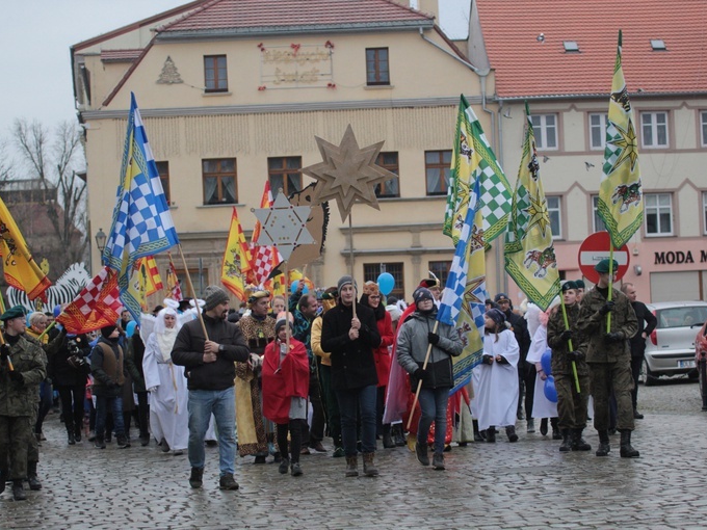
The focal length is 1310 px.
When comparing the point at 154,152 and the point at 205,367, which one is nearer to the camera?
the point at 205,367

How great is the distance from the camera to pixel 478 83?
142ft

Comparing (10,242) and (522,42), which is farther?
(522,42)

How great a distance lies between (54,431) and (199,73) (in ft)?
73.6

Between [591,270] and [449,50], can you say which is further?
[449,50]

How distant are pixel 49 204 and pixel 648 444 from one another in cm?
6742

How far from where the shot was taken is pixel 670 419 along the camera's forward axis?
18727 mm

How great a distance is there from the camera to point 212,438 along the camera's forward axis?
18334 millimetres

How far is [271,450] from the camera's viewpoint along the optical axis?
51.8 feet

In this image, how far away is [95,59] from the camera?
4602 cm

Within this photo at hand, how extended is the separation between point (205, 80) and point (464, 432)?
93.6 ft

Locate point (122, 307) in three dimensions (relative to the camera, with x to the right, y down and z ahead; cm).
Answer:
(-325, 59, 1839)

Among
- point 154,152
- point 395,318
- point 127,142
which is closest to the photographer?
point 127,142

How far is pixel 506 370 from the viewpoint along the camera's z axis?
56.7 ft

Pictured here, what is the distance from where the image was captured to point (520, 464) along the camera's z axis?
1363cm

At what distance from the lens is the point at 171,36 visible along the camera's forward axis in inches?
1666

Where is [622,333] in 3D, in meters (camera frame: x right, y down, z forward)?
(2.82, 0.71, 13.76)

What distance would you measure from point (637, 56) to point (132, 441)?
31.2m

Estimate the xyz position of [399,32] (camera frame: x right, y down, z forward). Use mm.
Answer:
(1523, -7652, 43133)

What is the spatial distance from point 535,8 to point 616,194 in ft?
112

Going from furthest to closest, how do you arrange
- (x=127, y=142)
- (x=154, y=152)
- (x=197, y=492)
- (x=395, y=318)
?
(x=154, y=152) → (x=395, y=318) → (x=127, y=142) → (x=197, y=492)

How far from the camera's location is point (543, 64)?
45.2 m

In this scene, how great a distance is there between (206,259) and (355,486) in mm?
30545
